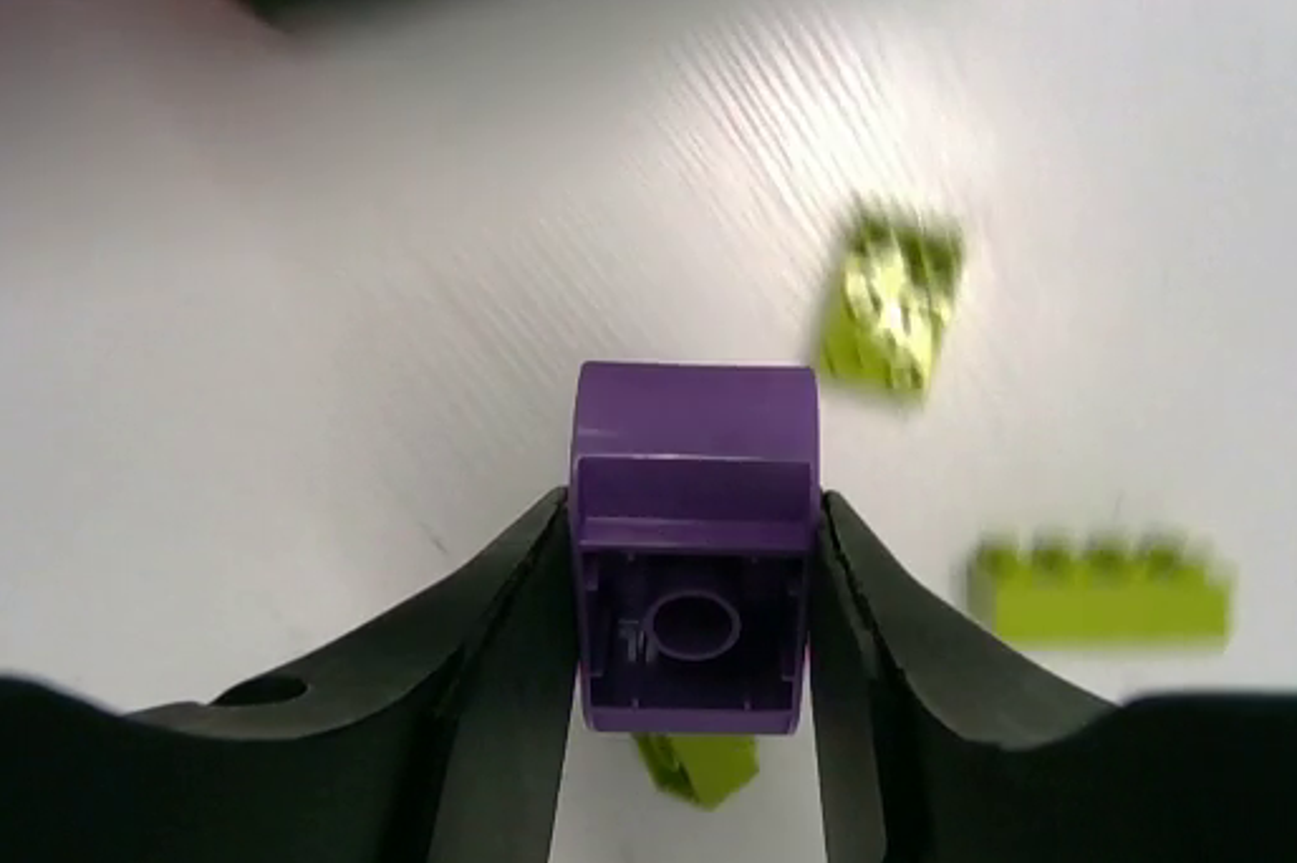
Q1. Work out how far the yellow-green lego at (1056, 591) is from the camera's viewpoint. [m] Reply in plain English.
A1. 0.262 m or so.

Q2. The yellow-green lego at (1056, 591), length end to end, in m? Reply in plain English.
A2. Around 0.068 m, longest side.

Q3. Report the depth value at the purple lego at (692, 457). [m] Reply in plain English.
A3. About 0.127 m from the camera.

